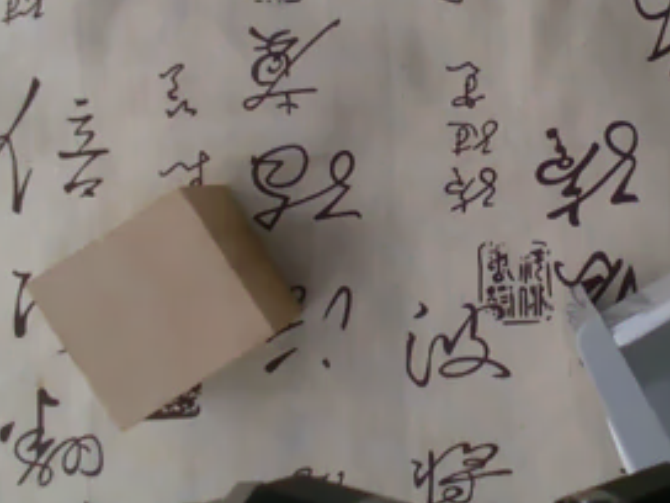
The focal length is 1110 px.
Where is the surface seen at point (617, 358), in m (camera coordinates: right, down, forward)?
(0.086, 0.033, 0.334)

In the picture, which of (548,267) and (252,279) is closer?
(252,279)

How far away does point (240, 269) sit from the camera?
1.189ft

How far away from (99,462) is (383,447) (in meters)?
0.100

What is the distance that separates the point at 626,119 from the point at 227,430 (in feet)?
0.591

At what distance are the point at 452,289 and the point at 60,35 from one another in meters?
0.164

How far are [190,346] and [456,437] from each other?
0.345 feet

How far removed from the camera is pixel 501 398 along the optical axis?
0.400m

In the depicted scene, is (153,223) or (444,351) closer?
(153,223)

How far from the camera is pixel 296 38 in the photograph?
0.398 m

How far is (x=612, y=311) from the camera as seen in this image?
1.267ft

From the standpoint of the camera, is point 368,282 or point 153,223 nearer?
point 153,223

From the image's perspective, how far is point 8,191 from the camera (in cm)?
41.6

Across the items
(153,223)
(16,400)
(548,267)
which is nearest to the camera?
(153,223)

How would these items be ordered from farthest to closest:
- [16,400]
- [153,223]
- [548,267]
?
[16,400], [548,267], [153,223]

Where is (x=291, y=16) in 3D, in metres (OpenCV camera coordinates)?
(-0.016, -0.084, 0.399)

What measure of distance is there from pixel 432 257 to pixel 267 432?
0.280 feet

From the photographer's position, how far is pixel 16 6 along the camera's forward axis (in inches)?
16.06

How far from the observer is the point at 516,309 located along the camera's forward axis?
39.7 centimetres

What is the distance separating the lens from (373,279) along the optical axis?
402 mm

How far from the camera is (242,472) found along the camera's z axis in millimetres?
413

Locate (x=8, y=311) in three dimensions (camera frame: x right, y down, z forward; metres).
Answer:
(-0.113, 0.020, 0.419)
